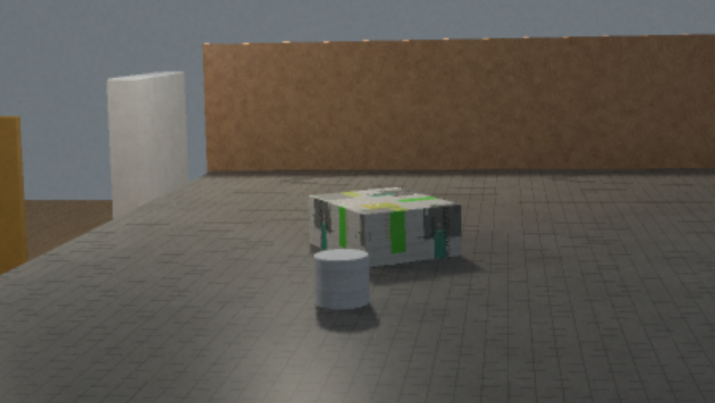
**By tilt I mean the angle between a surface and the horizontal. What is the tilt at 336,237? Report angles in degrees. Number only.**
90

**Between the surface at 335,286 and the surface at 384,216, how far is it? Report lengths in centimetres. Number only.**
20

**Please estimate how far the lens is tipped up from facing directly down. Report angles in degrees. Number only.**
81

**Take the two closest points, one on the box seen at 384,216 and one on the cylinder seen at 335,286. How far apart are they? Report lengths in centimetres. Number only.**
13

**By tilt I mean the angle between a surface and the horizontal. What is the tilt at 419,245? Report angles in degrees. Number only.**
90

